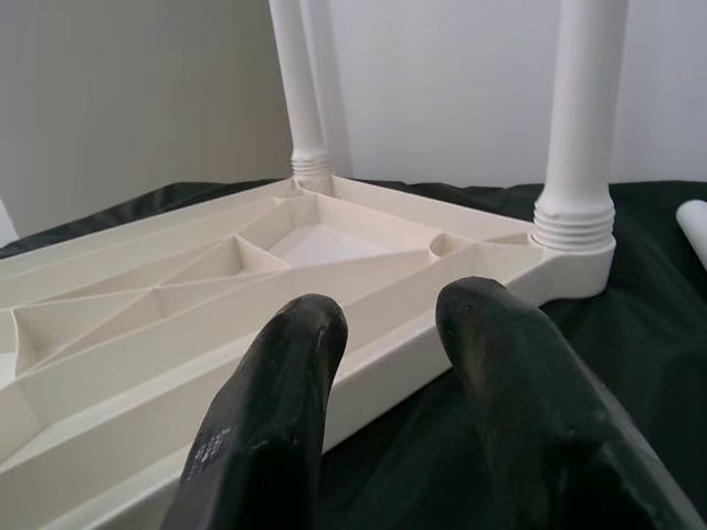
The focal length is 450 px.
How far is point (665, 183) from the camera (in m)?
0.38
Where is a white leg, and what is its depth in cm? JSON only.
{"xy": [305, 126], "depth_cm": 43.5}
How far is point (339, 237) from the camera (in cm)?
38.1
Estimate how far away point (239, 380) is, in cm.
6.8
